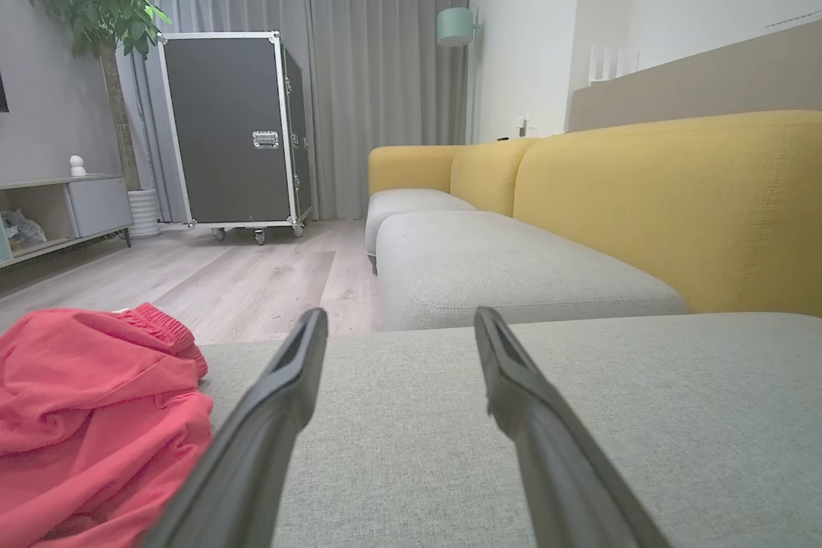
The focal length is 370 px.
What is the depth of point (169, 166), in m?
3.288
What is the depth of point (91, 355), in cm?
26.2
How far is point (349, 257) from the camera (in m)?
2.298
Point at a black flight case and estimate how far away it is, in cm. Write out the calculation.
Location: (231, 128)
Edges: (225, 32), (253, 229)
Apparent size = sqrt((253 - 225)**2 + (229 - 32)**2) = 199 px
Real size ~ 119.5 cm
Distance from the camera = focal length * real size / apparent size = 370 * 119.5 / 199 = 222.2 cm
